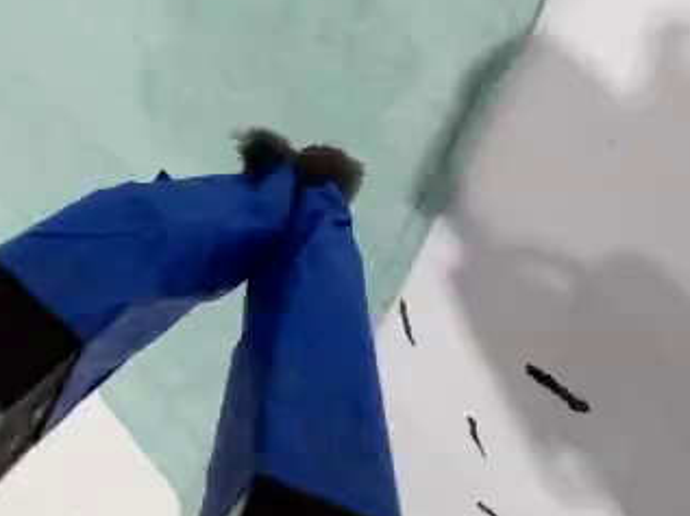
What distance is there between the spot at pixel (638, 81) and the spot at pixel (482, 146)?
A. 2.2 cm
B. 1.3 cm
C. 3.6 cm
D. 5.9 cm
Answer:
C
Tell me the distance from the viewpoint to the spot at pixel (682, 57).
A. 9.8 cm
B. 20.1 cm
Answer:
B
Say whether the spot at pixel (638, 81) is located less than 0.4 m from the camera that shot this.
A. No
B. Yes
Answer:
B
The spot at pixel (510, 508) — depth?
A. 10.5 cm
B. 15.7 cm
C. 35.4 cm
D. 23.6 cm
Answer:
D
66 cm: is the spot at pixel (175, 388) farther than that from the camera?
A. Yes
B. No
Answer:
B
